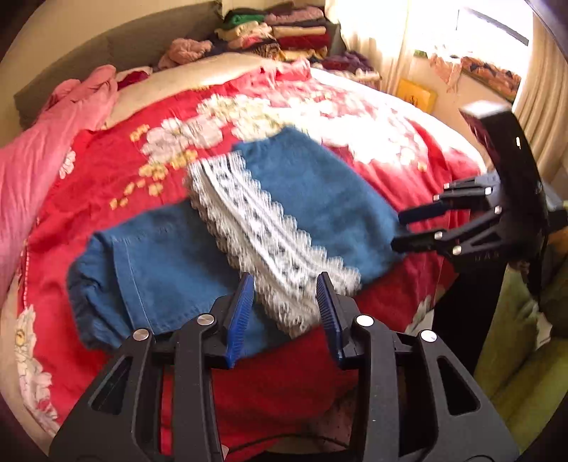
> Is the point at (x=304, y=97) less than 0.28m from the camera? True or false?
false
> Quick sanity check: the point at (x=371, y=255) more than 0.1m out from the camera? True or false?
true
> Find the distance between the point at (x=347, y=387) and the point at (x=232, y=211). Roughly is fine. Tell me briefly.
The distance from the point at (x=347, y=387) to the point at (x=232, y=211) is 0.21m.
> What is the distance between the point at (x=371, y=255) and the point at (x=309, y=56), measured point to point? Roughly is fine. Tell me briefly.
The distance separating the point at (x=371, y=255) and the point at (x=309, y=56) is roughly 1.96m.
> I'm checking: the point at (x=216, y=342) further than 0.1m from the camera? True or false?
false
